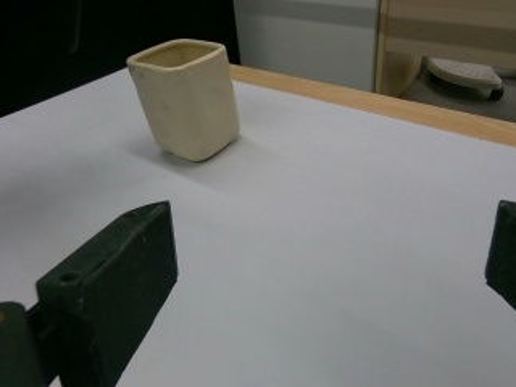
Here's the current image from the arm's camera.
The real-world width of the cup is close to 9.5 centimeters.
From the lens, the cup is about 31.9 centimeters away.
Lengthwise, the cup comes in at around 13.3 centimeters.
